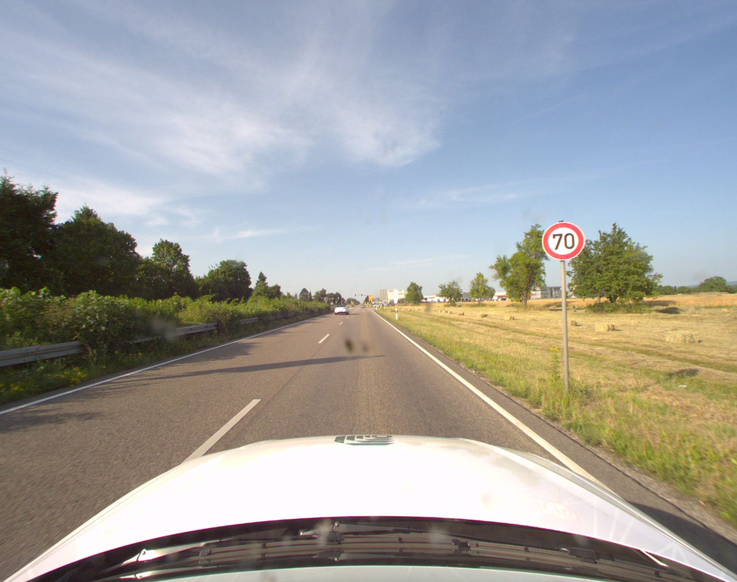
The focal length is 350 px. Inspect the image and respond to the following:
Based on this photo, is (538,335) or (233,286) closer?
(538,335)

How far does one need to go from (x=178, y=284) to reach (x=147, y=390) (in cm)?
4597

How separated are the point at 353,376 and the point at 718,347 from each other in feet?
42.7

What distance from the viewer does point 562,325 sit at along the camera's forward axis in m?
22.4

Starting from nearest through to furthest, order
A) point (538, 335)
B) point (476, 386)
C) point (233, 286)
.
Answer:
point (476, 386) → point (538, 335) → point (233, 286)

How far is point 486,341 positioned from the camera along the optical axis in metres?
14.8

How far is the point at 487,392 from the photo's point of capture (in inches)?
231

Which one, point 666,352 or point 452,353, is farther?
point 666,352

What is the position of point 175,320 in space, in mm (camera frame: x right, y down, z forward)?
(-6573, 990, 11817)

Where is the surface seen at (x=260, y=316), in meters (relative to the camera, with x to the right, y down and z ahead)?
(-6.81, 1.59, 22.02)

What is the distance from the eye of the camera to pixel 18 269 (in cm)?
2804

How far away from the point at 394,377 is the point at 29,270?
1359 inches

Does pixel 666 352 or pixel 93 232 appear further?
pixel 93 232

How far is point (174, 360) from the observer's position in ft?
31.7

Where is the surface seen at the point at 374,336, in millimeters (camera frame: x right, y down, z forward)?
(223, 2059, 15944)

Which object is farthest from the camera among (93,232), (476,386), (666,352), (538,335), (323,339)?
(93,232)

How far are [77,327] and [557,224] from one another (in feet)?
33.8

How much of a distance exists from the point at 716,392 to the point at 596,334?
1149 centimetres

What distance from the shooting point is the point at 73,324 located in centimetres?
806

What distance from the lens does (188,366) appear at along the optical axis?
874cm

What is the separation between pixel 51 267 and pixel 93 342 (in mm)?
29532

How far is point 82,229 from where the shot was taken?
31.8 metres

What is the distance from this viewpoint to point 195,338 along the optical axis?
13.3m
